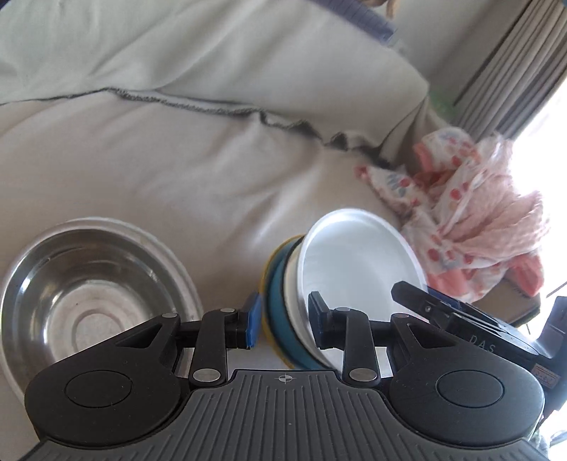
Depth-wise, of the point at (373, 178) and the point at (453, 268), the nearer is the point at (453, 268).
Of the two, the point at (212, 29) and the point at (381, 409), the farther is the point at (212, 29).
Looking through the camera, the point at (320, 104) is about 52.0cm away.
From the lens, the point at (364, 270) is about 19.0cm away.
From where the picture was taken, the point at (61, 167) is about 22.6cm away.
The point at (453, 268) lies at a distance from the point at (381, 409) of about 45.4cm.
